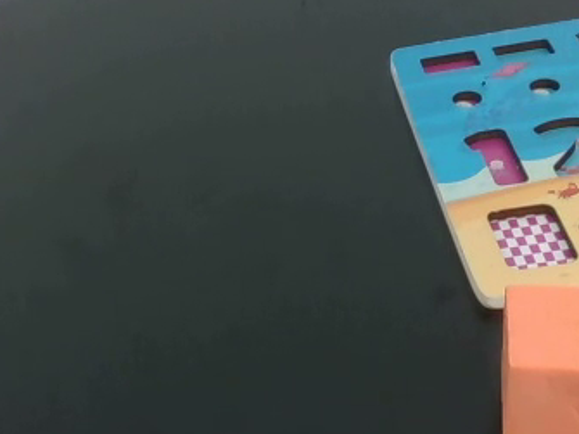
Operator: Tell me how far into the scene the point at (472, 427) sits, measured from the camera. (Unit: centimetres)
Robot: 33.1 cm, roughly.
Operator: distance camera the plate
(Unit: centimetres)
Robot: I can't tell, because I don't see any plate.
Operator: Where in the image can you see the orange block?
Robot: (566, 363)
